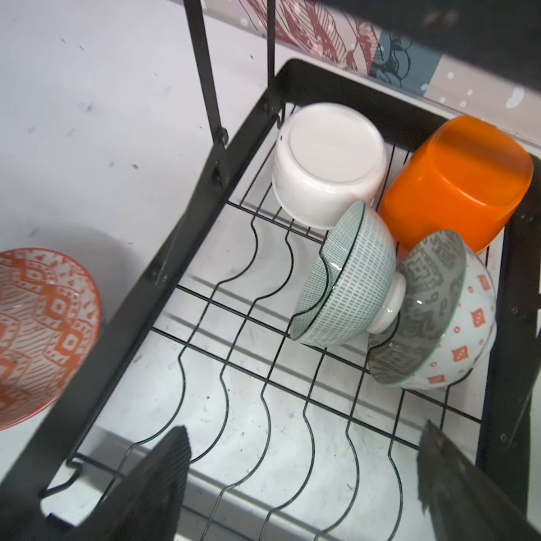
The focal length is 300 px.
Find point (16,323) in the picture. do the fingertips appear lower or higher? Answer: In the picture, the fingertips appear lower than point (16,323).
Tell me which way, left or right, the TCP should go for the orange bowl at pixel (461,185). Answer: Easy: right.
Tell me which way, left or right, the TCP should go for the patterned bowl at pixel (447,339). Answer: Easy: right.
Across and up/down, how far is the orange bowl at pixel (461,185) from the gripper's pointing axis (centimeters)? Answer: Aligning the claw with the orange bowl at pixel (461,185) in the tool frame takes 12.5 centimeters right and 3.4 centimeters up.
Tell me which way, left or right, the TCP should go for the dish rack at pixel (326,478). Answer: Easy: right.
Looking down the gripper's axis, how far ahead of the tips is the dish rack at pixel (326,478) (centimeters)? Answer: 7.8 centimeters or so.
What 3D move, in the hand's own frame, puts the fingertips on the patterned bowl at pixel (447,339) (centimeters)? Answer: It's 8.3 centimeters right, 2.6 centimeters down and 7.5 centimeters forward in the gripper's frame.
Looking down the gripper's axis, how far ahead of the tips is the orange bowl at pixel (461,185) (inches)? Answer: 6.9 inches more.
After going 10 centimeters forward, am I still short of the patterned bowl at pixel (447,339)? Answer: No
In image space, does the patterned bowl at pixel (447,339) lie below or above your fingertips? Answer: In the photo, the patterned bowl at pixel (447,339) is above the fingertips.
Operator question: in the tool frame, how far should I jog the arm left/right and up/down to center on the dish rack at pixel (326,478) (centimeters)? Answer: To center the dish rack at pixel (326,478) on the tool axis, the gripper moves 1.8 centimeters right and 15.3 centimeters down.
